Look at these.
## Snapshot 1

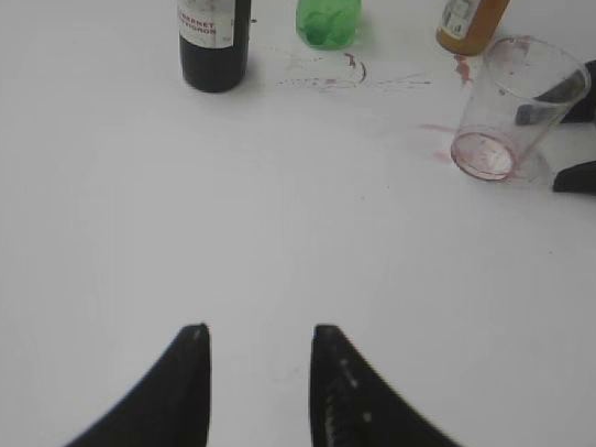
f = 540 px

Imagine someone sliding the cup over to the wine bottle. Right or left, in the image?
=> left
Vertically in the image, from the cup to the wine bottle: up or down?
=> up
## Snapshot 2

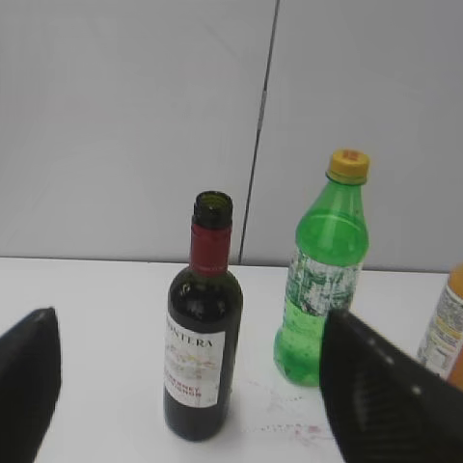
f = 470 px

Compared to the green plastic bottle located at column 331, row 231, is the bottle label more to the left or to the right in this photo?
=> left
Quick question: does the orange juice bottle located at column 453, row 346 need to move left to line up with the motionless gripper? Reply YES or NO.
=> YES
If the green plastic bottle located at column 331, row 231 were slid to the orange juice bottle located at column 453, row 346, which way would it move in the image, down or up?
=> down
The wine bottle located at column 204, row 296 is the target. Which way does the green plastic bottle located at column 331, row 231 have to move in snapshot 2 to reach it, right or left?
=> left
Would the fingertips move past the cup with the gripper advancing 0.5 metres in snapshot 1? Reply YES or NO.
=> YES
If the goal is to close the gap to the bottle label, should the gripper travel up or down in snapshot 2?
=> down
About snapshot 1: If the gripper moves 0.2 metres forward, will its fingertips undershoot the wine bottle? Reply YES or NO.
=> YES
